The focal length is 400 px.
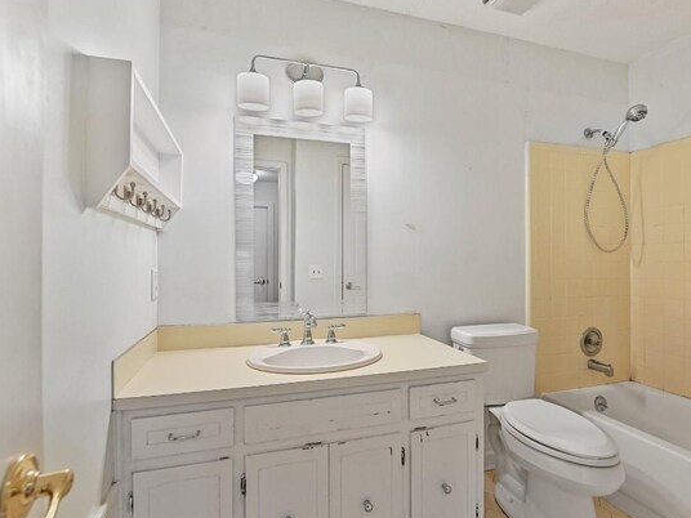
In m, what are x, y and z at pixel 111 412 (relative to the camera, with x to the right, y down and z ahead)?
(-0.63, 0.42, 1.13)

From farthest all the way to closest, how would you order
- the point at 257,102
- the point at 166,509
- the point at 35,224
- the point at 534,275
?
the point at 534,275, the point at 257,102, the point at 166,509, the point at 35,224

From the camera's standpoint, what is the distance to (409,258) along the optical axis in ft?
6.59

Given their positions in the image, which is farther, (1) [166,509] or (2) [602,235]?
(2) [602,235]

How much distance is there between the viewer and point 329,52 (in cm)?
191

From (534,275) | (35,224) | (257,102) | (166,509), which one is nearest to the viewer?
(35,224)

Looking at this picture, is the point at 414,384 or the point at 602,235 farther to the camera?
the point at 602,235

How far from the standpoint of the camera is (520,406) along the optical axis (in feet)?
5.72

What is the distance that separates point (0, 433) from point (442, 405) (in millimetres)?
1268

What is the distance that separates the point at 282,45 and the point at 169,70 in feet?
1.63

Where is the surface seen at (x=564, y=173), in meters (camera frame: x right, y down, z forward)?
(1.26, -0.49, 2.24)

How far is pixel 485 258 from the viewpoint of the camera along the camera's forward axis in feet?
6.98

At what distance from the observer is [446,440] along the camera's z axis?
56.3 inches

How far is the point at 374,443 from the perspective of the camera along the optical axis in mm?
1350

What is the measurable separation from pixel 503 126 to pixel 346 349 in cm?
148

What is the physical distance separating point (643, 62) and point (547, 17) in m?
0.82

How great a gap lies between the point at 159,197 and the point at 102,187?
401 mm

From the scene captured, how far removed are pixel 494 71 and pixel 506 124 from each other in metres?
0.29

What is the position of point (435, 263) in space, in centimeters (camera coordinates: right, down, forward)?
(46, 2, 205)

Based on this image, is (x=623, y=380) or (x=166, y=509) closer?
(x=166, y=509)

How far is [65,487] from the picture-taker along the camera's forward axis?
1.63 feet

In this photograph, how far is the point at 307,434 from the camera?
1.28 meters

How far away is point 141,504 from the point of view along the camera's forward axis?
1.16 metres
